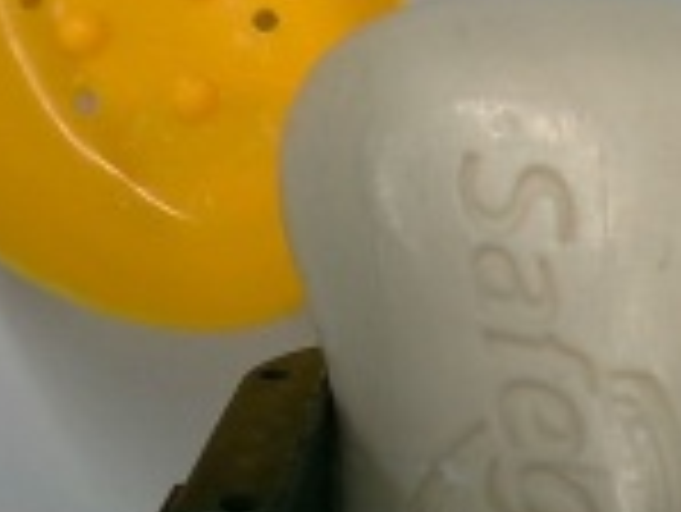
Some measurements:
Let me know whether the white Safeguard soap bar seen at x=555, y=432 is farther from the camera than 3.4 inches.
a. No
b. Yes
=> a
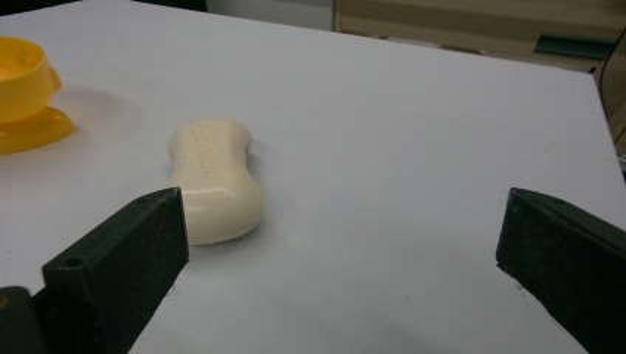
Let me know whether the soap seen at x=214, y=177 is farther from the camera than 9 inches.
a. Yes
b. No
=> b
